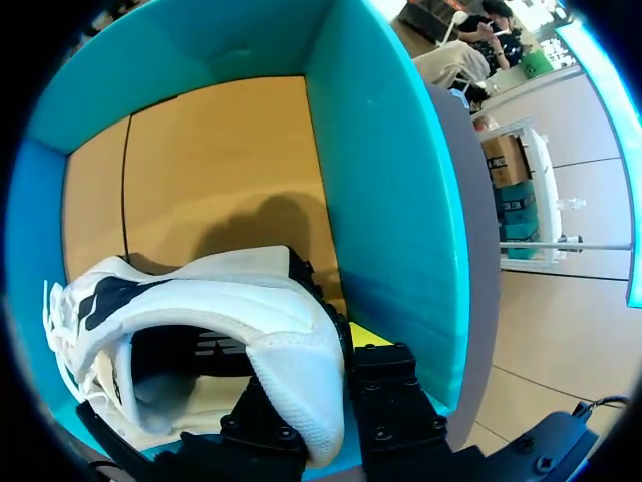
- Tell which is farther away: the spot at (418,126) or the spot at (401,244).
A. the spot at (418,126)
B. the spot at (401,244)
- B
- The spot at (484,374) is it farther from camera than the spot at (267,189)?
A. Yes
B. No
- A
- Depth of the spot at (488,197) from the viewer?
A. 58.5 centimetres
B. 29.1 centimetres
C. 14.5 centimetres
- B
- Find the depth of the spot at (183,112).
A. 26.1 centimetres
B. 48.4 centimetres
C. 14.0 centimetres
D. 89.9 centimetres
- C
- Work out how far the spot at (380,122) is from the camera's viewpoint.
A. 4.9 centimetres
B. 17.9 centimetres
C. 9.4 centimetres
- C
